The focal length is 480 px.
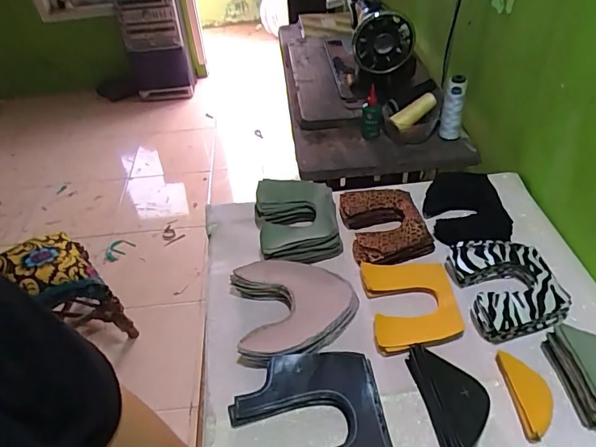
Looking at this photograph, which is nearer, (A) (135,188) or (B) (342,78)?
(B) (342,78)

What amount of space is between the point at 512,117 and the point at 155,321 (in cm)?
133.7

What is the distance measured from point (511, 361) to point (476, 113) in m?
0.700

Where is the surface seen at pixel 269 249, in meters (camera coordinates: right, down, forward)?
(-0.046, 0.042, 0.761)

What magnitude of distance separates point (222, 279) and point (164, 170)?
2015mm

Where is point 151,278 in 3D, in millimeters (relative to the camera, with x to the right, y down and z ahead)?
(-574, 217, 1856)

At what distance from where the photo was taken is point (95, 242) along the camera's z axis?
6.704 ft

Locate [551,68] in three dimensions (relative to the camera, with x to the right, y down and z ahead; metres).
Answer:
(0.460, -0.282, 0.864)

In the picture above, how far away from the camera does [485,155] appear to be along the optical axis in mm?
1078

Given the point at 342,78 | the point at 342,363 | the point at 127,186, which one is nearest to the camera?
the point at 342,363

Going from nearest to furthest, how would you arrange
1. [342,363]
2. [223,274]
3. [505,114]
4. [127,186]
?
[342,363]
[223,274]
[505,114]
[127,186]

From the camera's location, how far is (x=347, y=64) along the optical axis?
1359 millimetres

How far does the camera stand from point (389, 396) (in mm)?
619

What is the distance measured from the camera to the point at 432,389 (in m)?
0.612

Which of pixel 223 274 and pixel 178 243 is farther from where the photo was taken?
pixel 178 243

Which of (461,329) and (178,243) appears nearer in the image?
(461,329)

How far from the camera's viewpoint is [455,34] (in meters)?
1.153

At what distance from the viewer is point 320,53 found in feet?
4.627

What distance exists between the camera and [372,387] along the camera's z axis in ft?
1.939

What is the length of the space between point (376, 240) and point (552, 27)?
1.620ft

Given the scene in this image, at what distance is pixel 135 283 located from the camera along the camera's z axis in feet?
6.091

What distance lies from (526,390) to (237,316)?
1.345ft

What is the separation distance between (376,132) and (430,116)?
12.5 centimetres
